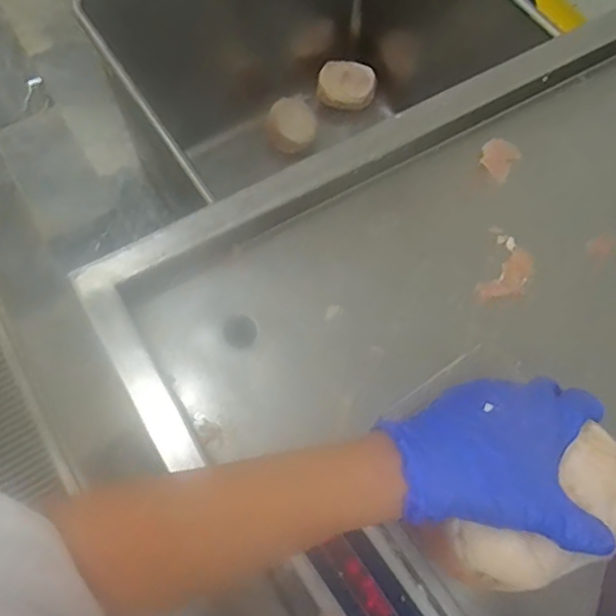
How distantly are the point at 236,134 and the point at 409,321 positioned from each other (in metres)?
0.94

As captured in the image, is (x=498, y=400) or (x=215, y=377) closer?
(x=498, y=400)

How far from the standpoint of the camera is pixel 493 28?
143.4cm

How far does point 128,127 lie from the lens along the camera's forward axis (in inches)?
66.07

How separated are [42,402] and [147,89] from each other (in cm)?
85.3

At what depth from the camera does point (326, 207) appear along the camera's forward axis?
0.69 metres

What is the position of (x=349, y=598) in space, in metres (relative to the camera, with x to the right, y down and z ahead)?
(0.034, 0.234, 0.487)

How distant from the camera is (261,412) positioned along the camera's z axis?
61.5cm

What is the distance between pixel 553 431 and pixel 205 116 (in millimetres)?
1485

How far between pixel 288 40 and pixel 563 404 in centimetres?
141.9

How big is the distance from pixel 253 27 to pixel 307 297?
1.13 metres

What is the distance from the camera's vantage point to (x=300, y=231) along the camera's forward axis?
684 mm

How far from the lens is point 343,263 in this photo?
0.68 m

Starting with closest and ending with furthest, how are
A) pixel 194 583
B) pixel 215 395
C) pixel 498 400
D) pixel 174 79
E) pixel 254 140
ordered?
pixel 194 583 → pixel 498 400 → pixel 215 395 → pixel 254 140 → pixel 174 79

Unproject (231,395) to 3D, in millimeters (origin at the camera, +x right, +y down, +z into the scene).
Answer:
(-78, 89, 619)

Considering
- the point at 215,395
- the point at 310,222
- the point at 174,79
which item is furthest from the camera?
the point at 174,79

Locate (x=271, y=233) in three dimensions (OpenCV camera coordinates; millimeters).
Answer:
(-41, -83, 680)

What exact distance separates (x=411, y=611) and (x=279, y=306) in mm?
328

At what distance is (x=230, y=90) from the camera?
1631mm

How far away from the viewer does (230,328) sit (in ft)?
2.12

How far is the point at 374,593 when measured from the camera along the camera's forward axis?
47.5cm

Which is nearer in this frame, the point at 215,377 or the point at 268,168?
the point at 215,377

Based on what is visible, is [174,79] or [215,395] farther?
[174,79]
